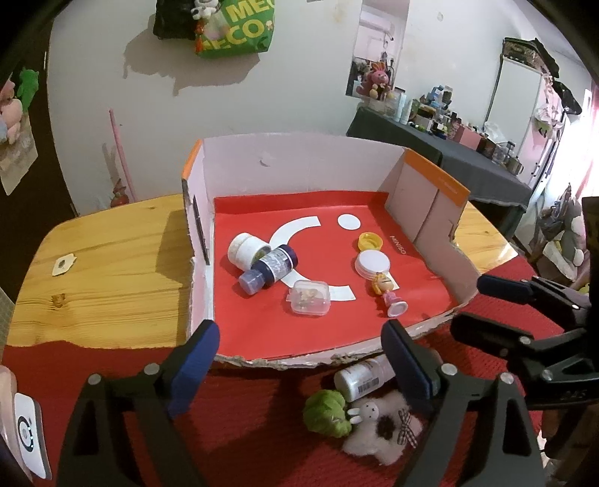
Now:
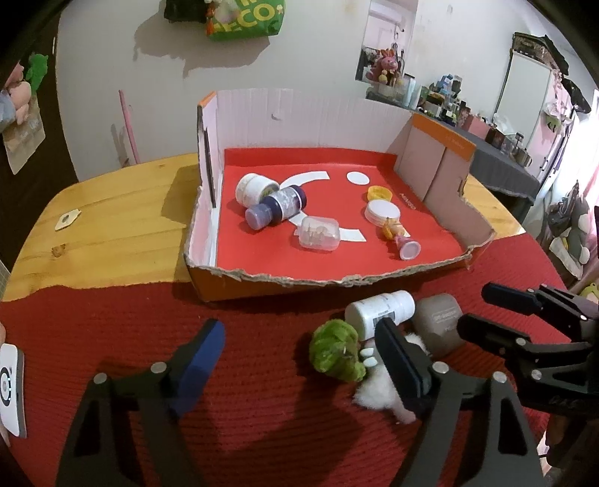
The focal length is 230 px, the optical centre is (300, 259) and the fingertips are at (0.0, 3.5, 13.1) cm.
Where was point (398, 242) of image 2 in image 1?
[386, 300]
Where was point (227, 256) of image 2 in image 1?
[223, 323]
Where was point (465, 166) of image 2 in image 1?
[456, 210]
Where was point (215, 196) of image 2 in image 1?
[208, 254]
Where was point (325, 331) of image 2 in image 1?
[316, 400]
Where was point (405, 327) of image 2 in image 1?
[389, 386]
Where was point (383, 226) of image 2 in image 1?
[373, 281]
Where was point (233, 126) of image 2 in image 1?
[222, 174]
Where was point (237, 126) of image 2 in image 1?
[226, 173]
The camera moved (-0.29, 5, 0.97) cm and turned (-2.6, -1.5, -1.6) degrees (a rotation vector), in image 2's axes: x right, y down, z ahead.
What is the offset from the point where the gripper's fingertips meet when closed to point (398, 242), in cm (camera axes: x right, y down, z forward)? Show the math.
Match in image 1: (386, 300)
Lens distortion: too large to triangulate
Estimated depth ≈ 20.8 cm
Right of the camera ≈ 9.5 cm
Down from the camera ≈ -1.7 cm
Offset = (right, down, depth) - fingertips = (9.5, -1.7, 20.8) - (0.0, 3.5, 13.1) = (9.5, -5.2, 7.7) cm
If I closed now, would that point be between the fingertips? no
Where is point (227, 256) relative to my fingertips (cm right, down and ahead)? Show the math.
Match in image 1: (223, 323)
Lens distortion: too large to triangulate
Estimated depth ≈ 19.4 cm
Right of the camera ≈ -6.3 cm
Down from the camera ≈ -0.3 cm
Offset = (right, down, depth) - fingertips = (-6.3, -0.3, 19.4) - (0.0, 3.5, 13.1) = (-6.3, -3.8, 6.3) cm
If I closed now, would that point be between the fingertips? no
